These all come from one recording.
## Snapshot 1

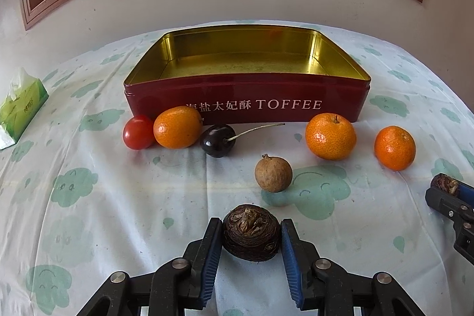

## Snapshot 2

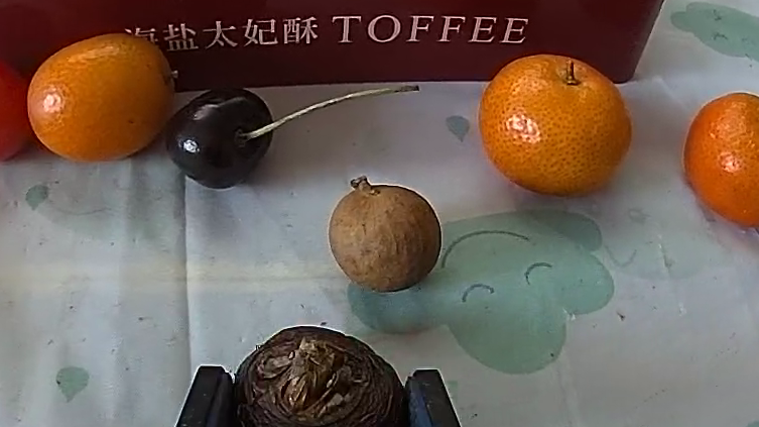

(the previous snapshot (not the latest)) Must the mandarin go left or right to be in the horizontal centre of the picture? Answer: left
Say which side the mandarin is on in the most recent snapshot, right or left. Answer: right
